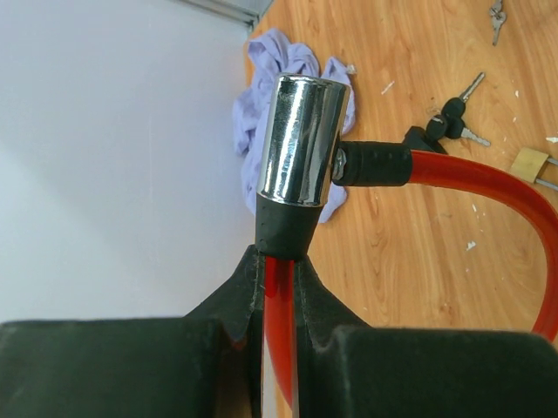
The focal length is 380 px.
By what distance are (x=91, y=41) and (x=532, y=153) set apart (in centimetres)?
79.5

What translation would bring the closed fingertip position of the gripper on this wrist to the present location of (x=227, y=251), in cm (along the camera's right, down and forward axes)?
(-11.0, 6.9, 64.3)

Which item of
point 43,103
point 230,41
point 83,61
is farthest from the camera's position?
point 230,41

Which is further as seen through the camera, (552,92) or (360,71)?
(360,71)

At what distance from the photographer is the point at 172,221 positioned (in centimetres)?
74.9

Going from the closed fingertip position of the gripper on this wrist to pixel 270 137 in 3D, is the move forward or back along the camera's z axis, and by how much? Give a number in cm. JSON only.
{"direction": "back", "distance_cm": 3.1}

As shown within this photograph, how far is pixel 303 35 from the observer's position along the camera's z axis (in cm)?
73.0

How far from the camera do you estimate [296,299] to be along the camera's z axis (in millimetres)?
96

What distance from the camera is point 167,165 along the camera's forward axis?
30.60 inches

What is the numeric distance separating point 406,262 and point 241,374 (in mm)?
476

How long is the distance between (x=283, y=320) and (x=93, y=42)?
0.826 m

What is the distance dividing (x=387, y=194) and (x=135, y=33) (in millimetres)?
656

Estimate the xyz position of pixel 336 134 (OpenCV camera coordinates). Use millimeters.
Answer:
(18, -23, 117)

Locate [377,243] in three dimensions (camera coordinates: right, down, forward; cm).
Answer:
(14.1, 4.9, 53.8)

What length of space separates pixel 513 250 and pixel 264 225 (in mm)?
354

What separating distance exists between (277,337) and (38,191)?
656 mm

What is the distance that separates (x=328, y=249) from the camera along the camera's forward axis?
0.632 metres

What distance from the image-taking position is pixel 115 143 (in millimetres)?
732

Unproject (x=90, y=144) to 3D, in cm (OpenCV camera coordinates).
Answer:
(-35.3, -12.2, 70.7)

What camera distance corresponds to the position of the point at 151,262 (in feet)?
2.316

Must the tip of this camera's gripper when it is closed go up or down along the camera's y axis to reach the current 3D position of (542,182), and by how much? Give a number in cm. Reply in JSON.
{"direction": "up", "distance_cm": 4.5}

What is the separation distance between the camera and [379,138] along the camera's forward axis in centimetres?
54.5

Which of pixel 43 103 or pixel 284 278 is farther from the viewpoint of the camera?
pixel 43 103

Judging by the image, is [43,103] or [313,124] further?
[43,103]

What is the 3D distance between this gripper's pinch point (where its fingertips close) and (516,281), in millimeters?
332

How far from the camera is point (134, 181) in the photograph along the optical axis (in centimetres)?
73.2

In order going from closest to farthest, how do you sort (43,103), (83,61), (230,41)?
(43,103), (83,61), (230,41)
